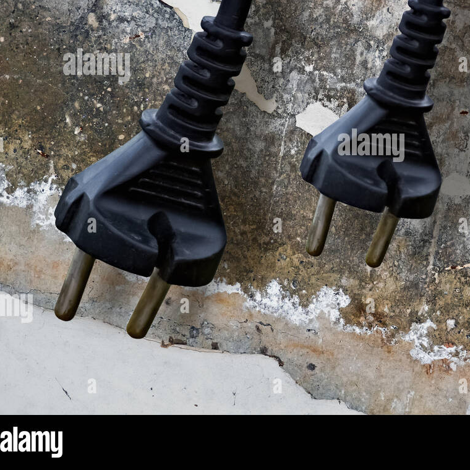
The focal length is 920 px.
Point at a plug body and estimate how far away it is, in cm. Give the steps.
Position in the image: (159, 188)
Edge pixels: (70, 318), (229, 28)
Span in pixels = √((229 - 70)² + (318 - 28)²) = 331 px
Real span ≈ 7.8 cm
Depth = focal length · real span / span in pixels = 920 · 7.8 / 331 = 21.7 cm
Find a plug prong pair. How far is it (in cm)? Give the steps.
Position in the image: (80, 284)
Edge pixels: (63, 284), (161, 307)
Span in pixels = √((161 - 63)² + (307 - 284)²) = 101 px
Real span ≈ 2.4 cm
Depth = focal length · real span / span in pixels = 920 · 2.4 / 101 = 21.9 cm
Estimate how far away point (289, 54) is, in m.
0.25
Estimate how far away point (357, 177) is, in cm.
21.9
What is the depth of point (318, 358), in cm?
25.0
